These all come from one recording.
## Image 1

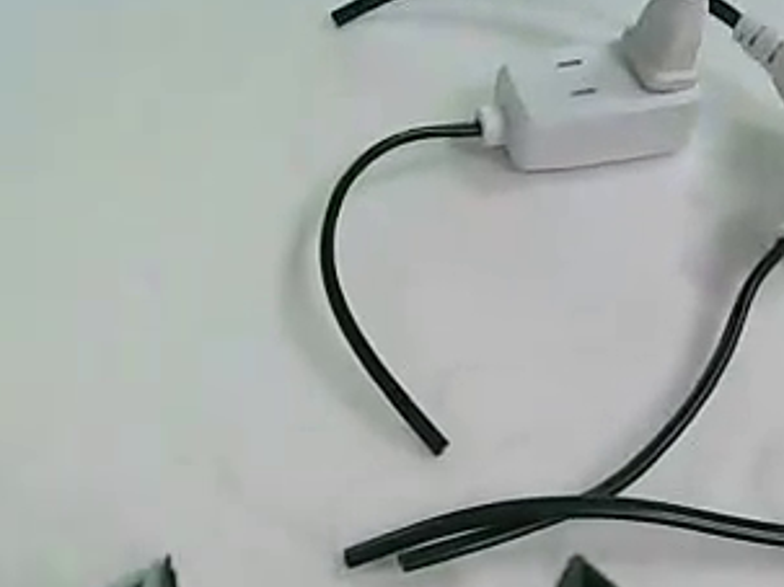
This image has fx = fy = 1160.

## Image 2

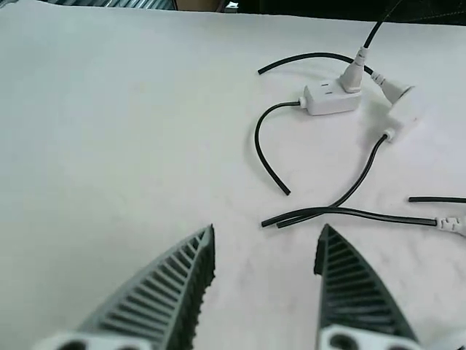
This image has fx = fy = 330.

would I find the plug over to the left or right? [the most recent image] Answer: Right
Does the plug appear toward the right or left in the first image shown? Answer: Right
